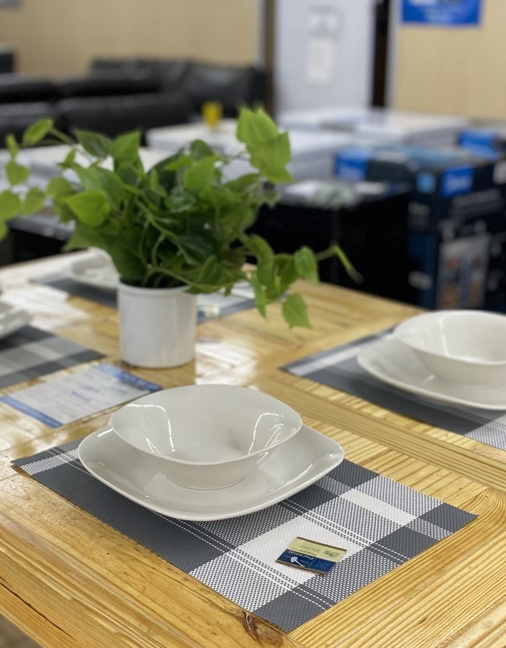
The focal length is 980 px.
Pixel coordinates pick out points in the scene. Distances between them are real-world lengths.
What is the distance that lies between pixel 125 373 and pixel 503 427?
519 mm

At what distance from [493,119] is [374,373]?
15.3ft

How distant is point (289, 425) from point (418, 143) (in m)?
2.39

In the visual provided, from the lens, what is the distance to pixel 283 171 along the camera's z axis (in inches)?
50.8

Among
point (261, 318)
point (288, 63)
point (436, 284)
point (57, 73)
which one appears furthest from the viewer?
point (57, 73)

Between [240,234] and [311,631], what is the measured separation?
2.05ft

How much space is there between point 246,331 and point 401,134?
72.8 inches

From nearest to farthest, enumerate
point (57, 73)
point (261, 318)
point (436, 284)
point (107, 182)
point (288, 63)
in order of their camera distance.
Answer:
point (107, 182) < point (261, 318) < point (436, 284) < point (288, 63) < point (57, 73)

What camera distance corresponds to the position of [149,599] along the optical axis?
0.87 metres

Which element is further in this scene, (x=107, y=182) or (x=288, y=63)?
(x=288, y=63)

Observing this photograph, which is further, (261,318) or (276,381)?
(261,318)

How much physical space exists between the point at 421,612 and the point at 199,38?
280 inches

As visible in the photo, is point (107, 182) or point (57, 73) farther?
point (57, 73)

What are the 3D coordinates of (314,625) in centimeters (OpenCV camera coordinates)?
(5, 26, 84)

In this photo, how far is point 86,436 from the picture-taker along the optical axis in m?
1.16

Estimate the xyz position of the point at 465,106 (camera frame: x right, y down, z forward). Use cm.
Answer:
(125, -128, 580)

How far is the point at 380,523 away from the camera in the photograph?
100cm

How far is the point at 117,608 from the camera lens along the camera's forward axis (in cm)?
87

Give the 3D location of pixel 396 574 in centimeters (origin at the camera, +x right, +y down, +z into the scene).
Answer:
(13, 23, 91)

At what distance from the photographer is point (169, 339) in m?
1.38

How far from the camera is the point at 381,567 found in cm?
92

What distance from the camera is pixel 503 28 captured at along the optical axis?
5.52 meters

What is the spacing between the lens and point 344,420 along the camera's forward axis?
1.24m
